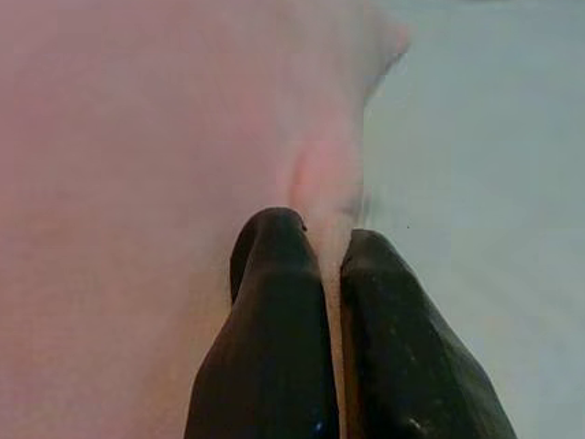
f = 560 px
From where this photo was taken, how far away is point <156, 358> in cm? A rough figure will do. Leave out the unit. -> 9
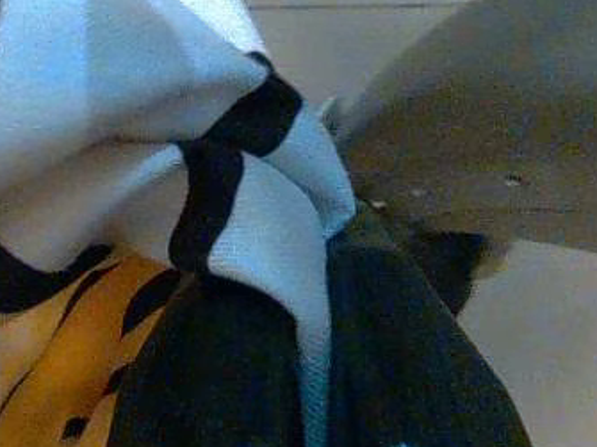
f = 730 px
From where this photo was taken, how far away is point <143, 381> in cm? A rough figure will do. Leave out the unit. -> 7
